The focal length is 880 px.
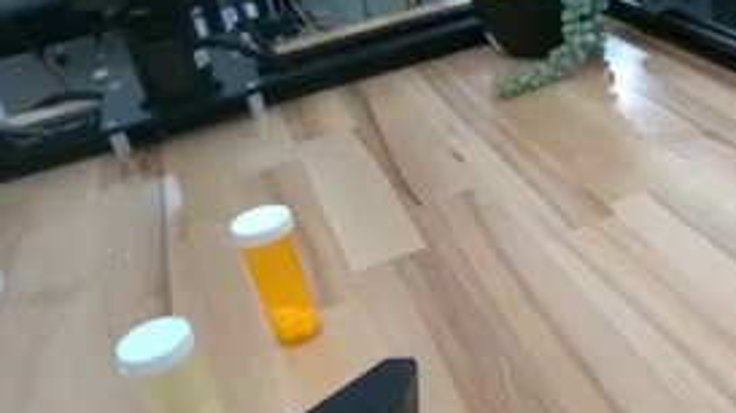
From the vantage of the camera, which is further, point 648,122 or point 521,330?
point 648,122

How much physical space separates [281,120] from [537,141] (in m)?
0.232

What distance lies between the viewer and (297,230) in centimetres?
51.8

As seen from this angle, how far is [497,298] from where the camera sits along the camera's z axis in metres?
0.400

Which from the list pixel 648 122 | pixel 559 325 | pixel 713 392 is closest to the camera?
pixel 713 392

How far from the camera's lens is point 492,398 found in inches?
13.30

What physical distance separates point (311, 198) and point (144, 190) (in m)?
0.141

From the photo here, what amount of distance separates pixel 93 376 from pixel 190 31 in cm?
36.3

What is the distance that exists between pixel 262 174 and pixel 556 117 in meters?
0.203

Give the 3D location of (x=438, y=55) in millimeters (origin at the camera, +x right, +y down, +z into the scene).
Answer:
(63, -130, 755)

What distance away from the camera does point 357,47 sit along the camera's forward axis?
0.778 metres

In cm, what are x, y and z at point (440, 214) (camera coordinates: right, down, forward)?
(4.3, 0.5, 49.1)

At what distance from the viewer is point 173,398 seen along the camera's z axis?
0.323m

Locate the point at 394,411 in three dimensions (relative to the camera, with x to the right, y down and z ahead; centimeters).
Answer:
(0.3, 2.1, 8.8)

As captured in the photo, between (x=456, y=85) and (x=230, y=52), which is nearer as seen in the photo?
(x=456, y=85)

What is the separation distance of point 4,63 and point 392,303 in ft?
2.725

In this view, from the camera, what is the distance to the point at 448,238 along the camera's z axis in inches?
18.22

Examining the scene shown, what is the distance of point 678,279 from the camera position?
374mm

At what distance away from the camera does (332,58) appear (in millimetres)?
759

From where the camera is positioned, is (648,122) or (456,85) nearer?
(648,122)

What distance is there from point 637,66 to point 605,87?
43 mm

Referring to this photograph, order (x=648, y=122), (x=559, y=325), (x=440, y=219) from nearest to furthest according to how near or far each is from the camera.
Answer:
(x=559, y=325) → (x=440, y=219) → (x=648, y=122)

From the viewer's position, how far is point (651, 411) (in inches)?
12.03
